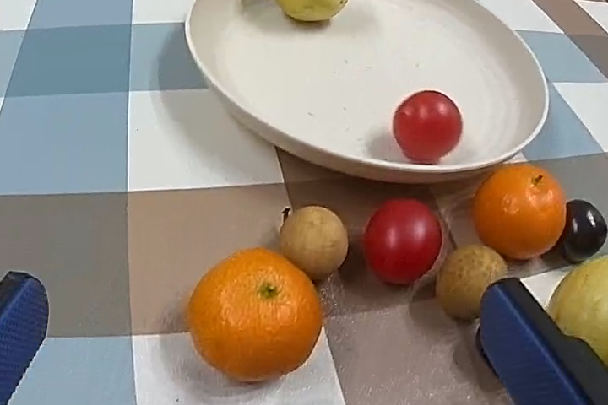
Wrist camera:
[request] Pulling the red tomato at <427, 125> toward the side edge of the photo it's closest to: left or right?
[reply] right
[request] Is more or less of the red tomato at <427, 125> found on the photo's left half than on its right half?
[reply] less
